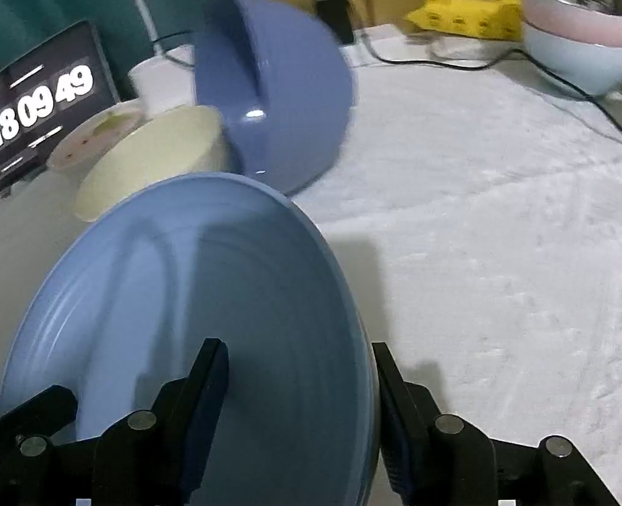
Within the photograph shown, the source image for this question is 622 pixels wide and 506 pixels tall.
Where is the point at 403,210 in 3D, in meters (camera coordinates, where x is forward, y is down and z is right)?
(0.237, -0.027, 0.059)

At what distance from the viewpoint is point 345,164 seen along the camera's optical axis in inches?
11.13

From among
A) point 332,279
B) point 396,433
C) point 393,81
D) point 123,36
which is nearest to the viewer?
point 396,433

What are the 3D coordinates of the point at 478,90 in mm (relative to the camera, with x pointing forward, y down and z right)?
(315, -155, 162)

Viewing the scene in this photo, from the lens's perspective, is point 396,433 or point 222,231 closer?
point 396,433

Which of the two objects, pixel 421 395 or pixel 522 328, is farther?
pixel 522 328

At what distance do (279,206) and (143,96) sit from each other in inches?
16.08

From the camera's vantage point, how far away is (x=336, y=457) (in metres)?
0.093

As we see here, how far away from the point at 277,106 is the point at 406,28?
352 millimetres

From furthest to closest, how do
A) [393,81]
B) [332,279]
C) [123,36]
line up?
1. [123,36]
2. [393,81]
3. [332,279]

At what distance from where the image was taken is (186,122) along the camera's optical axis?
0.872 feet

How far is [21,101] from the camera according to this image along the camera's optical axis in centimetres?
39.7

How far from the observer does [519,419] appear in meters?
0.137

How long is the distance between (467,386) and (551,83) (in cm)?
31.3

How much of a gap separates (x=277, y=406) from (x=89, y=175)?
0.233 m

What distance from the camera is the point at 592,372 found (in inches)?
5.38

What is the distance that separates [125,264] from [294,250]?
97 millimetres

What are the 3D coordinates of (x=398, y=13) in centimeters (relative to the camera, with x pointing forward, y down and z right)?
(41.2, -30.8, 11.6)

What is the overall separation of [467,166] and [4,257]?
470mm

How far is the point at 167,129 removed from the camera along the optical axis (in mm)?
271

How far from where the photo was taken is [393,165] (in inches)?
10.60

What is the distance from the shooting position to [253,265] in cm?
14.0

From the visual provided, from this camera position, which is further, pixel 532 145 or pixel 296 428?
pixel 532 145
